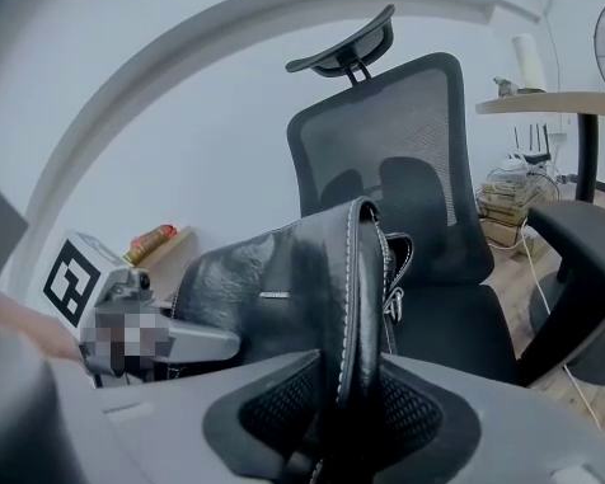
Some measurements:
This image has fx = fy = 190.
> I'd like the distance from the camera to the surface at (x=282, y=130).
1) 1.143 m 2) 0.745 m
2) 0.745 m
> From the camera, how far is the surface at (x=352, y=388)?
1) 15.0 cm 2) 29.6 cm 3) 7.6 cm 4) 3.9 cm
3) 7.6 cm
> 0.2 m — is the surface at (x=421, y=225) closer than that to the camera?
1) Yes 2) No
2) No
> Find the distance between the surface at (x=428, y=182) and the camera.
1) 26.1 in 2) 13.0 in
2) 13.0 in
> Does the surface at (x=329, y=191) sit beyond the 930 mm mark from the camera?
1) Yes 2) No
2) No
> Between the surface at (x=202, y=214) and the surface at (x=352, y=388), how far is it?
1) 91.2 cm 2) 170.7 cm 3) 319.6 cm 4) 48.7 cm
1) 91.2 cm
